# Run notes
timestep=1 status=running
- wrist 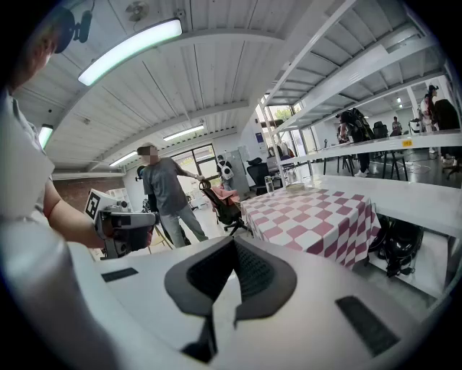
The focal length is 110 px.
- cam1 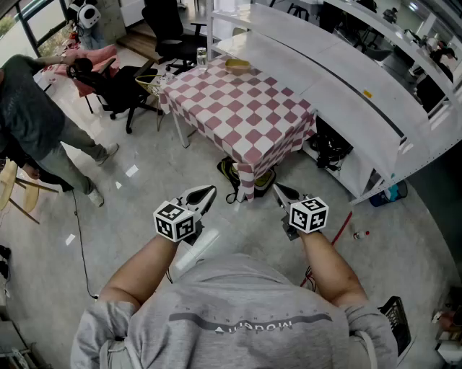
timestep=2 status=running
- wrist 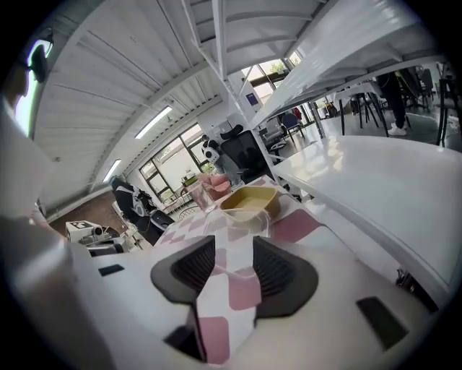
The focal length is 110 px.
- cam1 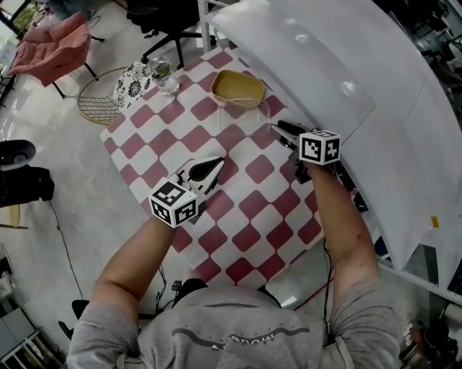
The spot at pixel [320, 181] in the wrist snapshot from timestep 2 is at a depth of 0.36 m.
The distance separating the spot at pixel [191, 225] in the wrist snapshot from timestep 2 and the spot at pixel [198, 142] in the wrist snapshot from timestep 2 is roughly 4.08 m.
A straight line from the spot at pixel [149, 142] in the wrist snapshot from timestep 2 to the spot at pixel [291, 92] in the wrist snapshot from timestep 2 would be 4.86 m long.
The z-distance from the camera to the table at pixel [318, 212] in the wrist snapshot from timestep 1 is 0.46 m.
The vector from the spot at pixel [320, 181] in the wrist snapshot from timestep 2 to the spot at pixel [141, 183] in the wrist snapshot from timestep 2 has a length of 5.82 m.
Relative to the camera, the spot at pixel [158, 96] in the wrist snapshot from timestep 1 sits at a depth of 1.52 m.
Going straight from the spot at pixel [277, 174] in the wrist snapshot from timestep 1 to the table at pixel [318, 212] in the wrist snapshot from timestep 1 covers 4.44 m.
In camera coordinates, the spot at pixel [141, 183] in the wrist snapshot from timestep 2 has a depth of 4.10 m.
